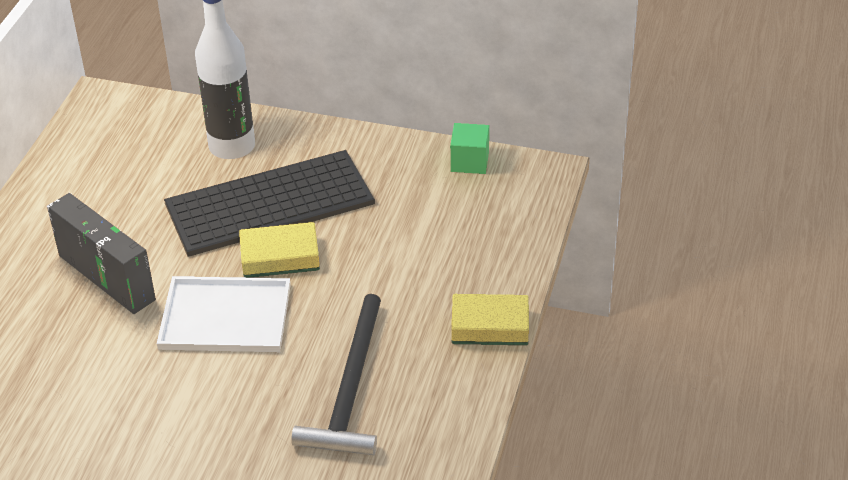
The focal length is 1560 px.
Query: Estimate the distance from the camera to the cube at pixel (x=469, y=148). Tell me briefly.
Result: Roughly 2.44 m from the viewpoint.
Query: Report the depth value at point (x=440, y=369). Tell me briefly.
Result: Estimated at 2.18 m.
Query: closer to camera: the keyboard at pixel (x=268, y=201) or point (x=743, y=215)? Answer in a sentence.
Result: That would be the keyboard at pixel (x=268, y=201).
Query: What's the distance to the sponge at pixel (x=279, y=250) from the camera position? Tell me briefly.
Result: Close to 2.31 m.
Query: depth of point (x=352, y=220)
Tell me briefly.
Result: Estimated at 2.40 m.
